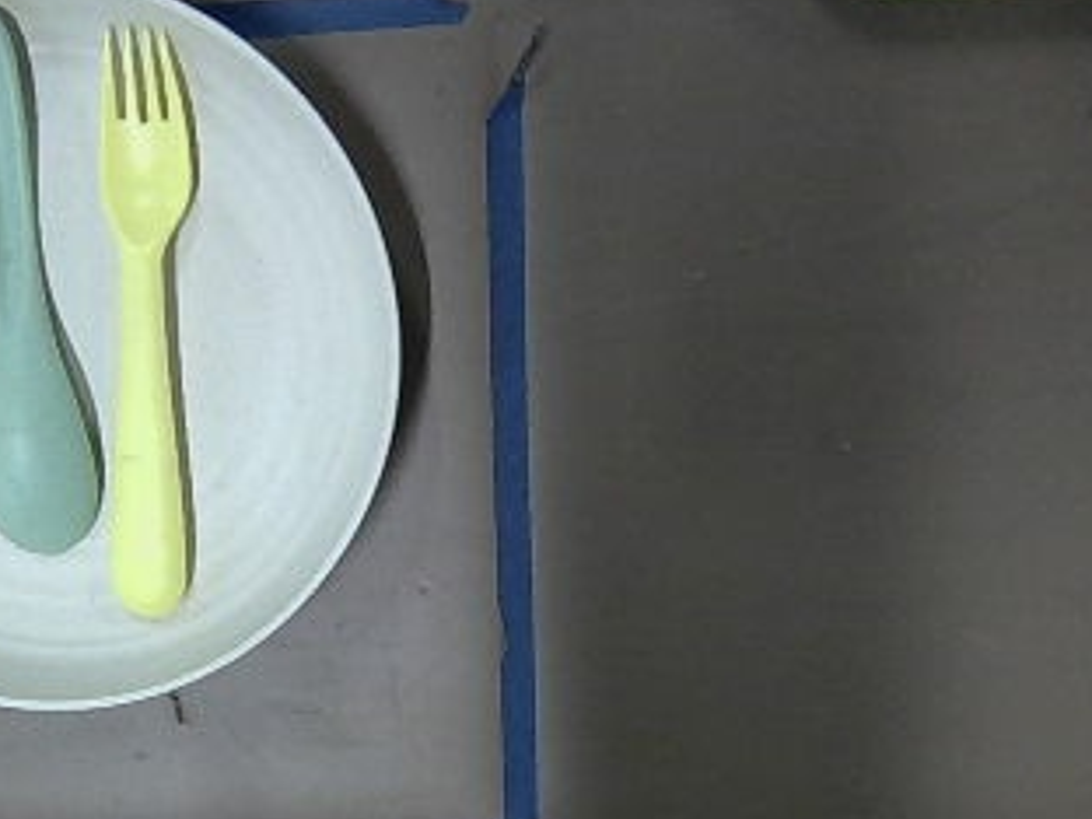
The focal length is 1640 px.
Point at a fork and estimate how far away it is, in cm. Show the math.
Pixel: (148, 176)
Edges: (148, 29), (148, 617)
Size in pixels = 617 - 29 = 588 px
True size ≈ 16.3 cm
Depth = focal length * true size / size in pixels = 1640 * 16.3 / 588 = 45.5 cm
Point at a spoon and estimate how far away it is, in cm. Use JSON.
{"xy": [33, 439], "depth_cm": 46.8}
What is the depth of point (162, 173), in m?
0.453
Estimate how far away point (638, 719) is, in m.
0.483
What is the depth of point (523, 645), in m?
0.481
